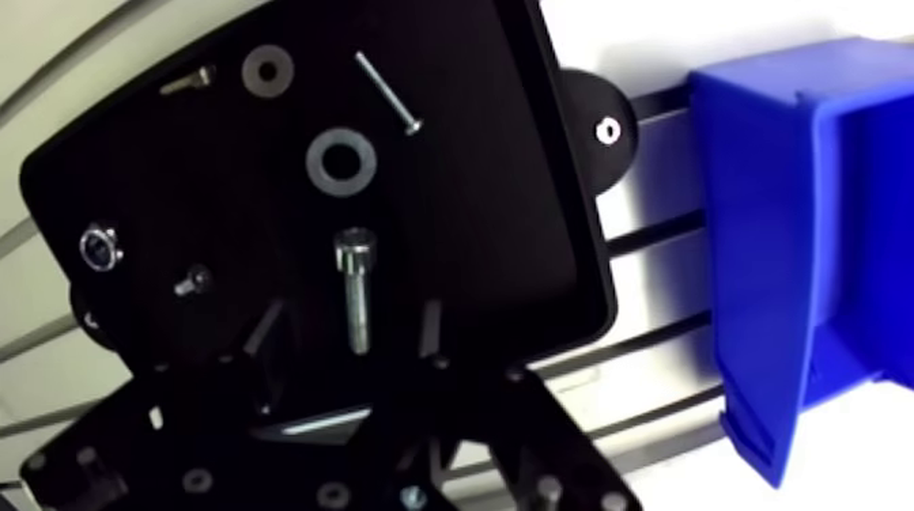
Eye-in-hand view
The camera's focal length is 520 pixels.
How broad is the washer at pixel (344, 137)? 24 mm
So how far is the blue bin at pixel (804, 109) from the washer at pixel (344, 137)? 134 mm
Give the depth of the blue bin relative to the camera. 96 mm
